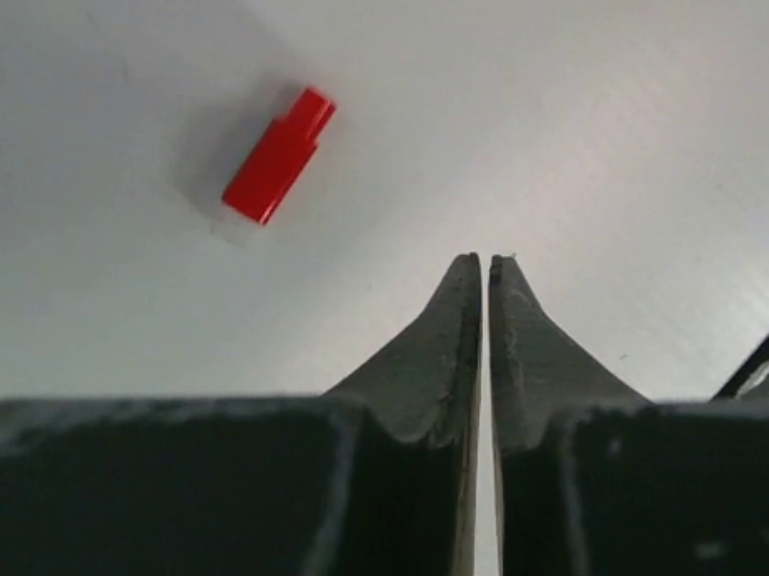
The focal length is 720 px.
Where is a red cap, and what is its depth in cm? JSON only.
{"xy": [275, 162], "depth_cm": 17.0}
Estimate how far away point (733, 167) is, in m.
0.217
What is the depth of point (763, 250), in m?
0.226
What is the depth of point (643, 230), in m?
0.211
